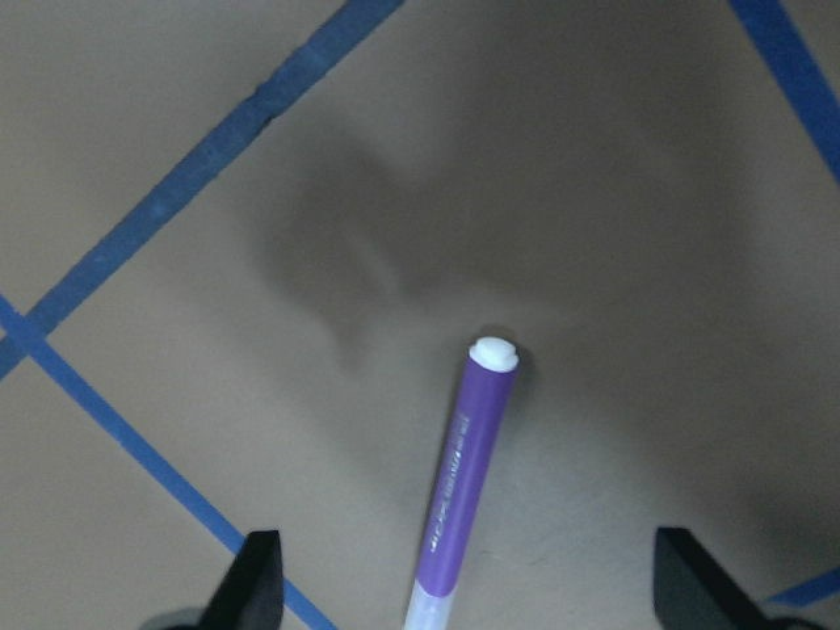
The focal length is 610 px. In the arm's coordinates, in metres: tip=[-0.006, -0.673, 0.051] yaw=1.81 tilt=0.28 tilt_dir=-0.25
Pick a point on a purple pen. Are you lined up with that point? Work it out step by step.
Purple pen: at (488, 377)
Where the gripper would land: (478, 447)
Offset right in the image ≈ 0.003 m
Offset up in the image ≈ 0.027 m
Image right, in the arm's axes = (cos(yaw), sin(yaw)) = (cos(1.81), sin(1.81)) = (-0.237, 0.972)
Image up, in the arm's axes = (-sin(yaw), cos(yaw)) = (-0.972, -0.237)
Move = offset right × image right + offset up × image up = 0.003 × (-0.237, 0.972) + 0.027 × (-0.972, -0.237) = (-0.027, -0.003) m
Target = tip + move = (-0.006, -0.673) + (-0.027, -0.003) = (-0.033, -0.676) m
Distance to move = √((-0.027)² + (-0.003)²) = 0.027 m
Lined up (within 0.02 m)? 0.027 ≥ 0.02, so no
